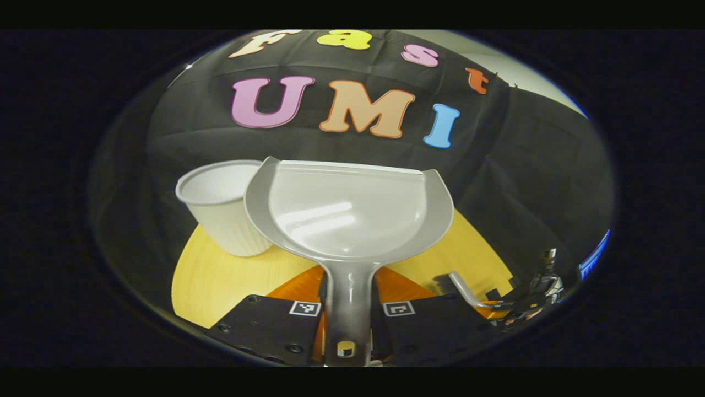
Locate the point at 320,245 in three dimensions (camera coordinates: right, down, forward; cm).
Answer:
(-2.8, 4.4, 14.8)

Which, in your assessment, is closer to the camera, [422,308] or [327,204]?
[422,308]

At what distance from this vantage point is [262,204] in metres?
0.15

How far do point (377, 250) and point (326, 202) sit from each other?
2.80 inches

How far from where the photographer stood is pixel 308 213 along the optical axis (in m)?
0.16

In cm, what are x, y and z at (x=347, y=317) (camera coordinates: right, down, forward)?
(-0.2, 7.2, 7.7)

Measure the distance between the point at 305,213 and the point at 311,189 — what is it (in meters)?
0.03

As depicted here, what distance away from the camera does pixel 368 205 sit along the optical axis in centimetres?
17.0

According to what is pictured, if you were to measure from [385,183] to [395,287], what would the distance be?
4.72 inches

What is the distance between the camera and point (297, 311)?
2.49 inches

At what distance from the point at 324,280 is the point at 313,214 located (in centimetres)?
7.8

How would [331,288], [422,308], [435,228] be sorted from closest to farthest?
[422,308] → [331,288] → [435,228]

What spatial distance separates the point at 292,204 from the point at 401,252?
4.39 inches

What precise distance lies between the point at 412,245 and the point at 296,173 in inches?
5.56

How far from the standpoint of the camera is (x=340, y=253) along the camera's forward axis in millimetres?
145

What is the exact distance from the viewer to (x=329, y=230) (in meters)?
0.16

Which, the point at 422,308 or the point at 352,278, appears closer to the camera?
the point at 422,308

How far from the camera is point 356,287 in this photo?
9.6 centimetres

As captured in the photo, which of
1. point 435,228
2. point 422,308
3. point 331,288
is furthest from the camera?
point 435,228

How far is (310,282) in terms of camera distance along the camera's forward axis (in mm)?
99

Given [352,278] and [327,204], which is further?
[327,204]

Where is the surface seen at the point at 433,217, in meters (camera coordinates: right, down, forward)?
(0.077, 0.017, 0.154)

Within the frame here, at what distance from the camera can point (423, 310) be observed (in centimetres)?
6.3
